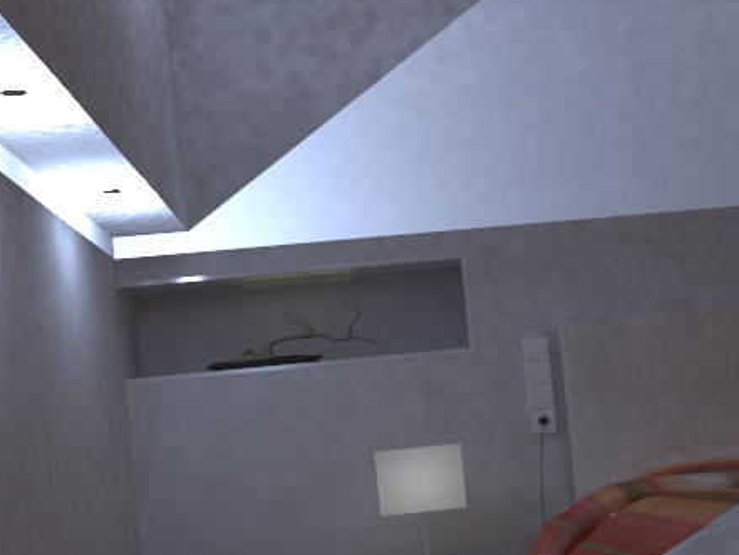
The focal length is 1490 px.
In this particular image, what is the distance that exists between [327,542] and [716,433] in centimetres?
119

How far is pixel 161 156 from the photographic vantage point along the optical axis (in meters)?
4.11

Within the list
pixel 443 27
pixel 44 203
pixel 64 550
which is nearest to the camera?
pixel 64 550

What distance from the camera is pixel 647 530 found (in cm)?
251

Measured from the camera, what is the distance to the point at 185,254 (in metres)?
4.50

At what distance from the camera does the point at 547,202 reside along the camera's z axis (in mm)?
4489

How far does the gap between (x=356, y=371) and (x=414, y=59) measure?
0.96m

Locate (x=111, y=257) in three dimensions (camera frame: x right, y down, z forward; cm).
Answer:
(-74, -5, 445)

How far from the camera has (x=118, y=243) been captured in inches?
177

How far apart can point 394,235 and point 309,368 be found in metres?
0.47

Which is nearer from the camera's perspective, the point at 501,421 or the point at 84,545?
the point at 84,545

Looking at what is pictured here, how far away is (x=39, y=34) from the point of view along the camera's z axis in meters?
2.76

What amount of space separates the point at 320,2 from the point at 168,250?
0.87 meters

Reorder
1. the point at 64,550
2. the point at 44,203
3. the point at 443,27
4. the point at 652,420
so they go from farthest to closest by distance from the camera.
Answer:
the point at 443,27
the point at 652,420
the point at 44,203
the point at 64,550

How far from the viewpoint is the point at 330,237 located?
4493mm

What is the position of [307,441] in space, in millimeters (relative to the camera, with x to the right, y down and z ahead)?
(-182, 485, 4411)

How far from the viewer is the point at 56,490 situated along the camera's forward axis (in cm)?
344

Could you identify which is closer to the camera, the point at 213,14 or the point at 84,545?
the point at 84,545

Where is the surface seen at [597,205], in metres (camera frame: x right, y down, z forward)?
(0.69, -0.22, 4.49)

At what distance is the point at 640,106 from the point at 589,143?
198 mm

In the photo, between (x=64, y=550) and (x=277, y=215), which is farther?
(x=277, y=215)

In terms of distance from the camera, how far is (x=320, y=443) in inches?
174

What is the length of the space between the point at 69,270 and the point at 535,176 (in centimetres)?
143
